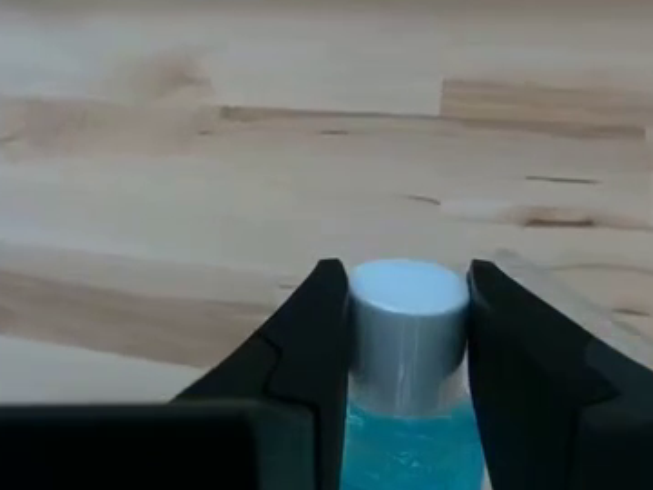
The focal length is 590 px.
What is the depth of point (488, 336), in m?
0.084
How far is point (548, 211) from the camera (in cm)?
24.9
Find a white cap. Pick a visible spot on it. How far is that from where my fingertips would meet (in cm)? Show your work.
Where the fingertips would meet: at (407, 285), depth ≈ 10.9 cm
White cap: at (409, 293), depth ≈ 9.7 cm
Forward = object depth − fingertip depth = 9.7 − 10.9 = -1.2 cm
Right of the fingertips ≈ -0.1 cm
Down from the fingertips ≈ -0.1 cm
Total distance = √(forward² + right² + down²) = √((-1.2)² + (-0.1)² + (-0.1)²) = 1.2 cm
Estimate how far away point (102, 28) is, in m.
0.356
